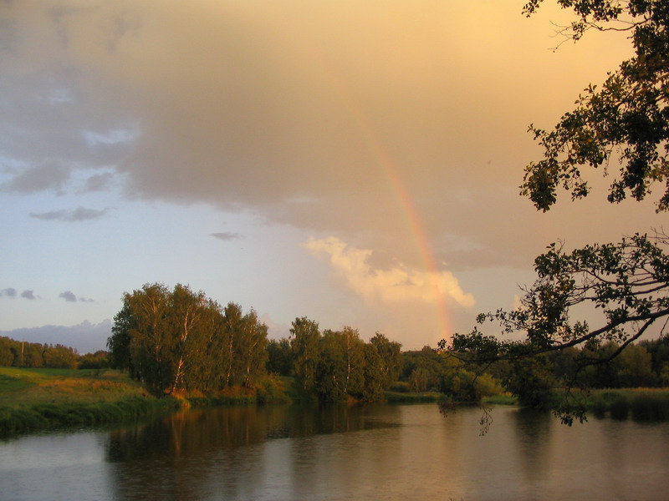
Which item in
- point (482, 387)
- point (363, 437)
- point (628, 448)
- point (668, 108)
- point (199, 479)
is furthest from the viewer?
point (482, 387)

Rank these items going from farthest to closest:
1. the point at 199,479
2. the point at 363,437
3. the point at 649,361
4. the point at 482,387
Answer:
1. the point at 482,387
2. the point at 649,361
3. the point at 363,437
4. the point at 199,479

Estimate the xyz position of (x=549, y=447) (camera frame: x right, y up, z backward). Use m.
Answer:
(11.01, -10.07, -31.16)

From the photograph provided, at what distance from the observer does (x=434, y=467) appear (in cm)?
2512

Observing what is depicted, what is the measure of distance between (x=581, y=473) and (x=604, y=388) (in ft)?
108

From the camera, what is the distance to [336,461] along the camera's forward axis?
89.6 ft

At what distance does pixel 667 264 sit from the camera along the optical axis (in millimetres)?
9391

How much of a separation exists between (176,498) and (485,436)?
2298cm

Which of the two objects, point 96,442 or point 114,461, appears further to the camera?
point 96,442

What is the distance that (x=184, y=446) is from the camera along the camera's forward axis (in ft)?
103

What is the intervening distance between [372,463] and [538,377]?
1714 cm

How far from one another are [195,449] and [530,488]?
17.0m

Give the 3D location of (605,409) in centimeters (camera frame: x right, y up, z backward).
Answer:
(2334, -1370, -5241)

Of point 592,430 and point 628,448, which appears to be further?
point 592,430

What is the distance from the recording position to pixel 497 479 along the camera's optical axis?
22.0m

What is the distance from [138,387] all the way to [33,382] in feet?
29.8

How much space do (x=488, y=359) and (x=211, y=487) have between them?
543 inches

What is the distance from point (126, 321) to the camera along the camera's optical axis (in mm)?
64500

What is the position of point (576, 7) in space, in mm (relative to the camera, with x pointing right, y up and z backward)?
(4016, 4030, -10109)

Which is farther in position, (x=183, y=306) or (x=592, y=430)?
(x=183, y=306)

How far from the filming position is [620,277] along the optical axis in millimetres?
9617

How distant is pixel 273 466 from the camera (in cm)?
2578

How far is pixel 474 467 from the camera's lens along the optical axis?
2500 centimetres
